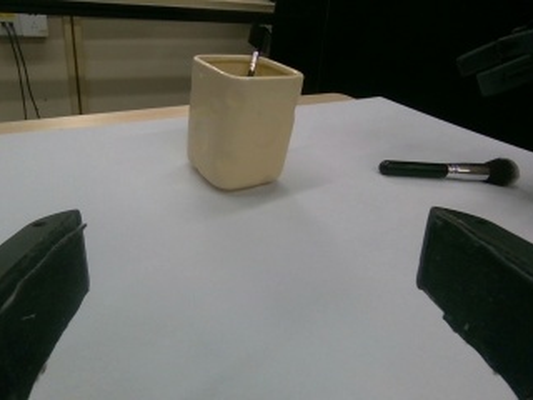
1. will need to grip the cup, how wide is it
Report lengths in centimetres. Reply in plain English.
I'd estimate 10.0 cm.
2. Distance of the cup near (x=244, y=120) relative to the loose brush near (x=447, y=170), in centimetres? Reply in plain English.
Estimated: 26.9 cm.
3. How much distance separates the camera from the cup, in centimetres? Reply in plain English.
The depth is 30.2 cm.
